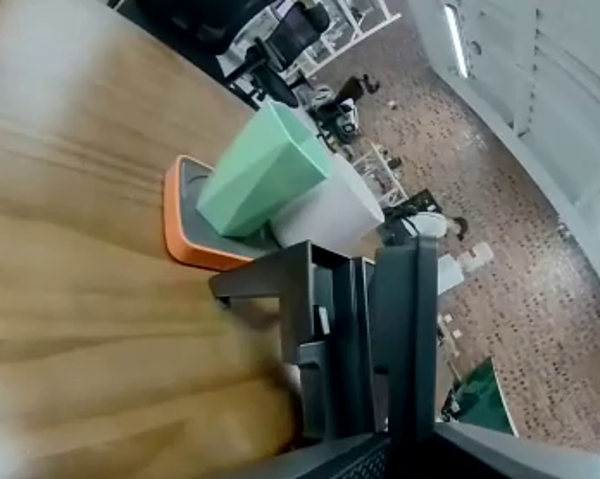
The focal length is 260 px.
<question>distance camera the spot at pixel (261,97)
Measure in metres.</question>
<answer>approximately 2.217 metres</answer>
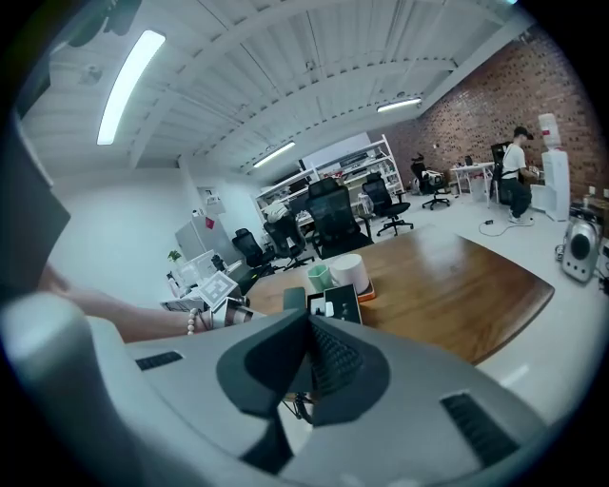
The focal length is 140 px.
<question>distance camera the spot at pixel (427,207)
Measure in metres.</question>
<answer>approximately 2.394 metres</answer>
